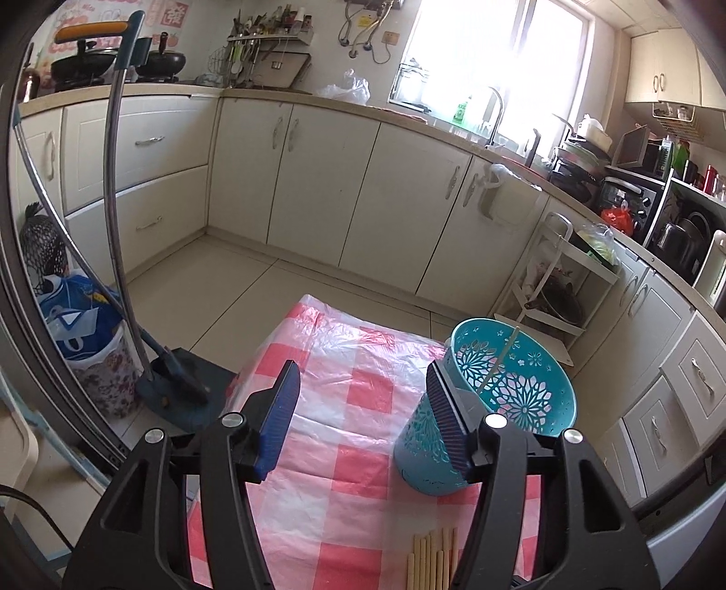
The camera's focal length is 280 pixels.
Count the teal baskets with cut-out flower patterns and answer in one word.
One

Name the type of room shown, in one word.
Kitchen

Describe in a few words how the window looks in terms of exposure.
Bright and overexposed

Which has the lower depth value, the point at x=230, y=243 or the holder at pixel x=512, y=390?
Out of the point at x=230, y=243 and the holder at pixel x=512, y=390, closest to the camera is the holder at pixel x=512, y=390.

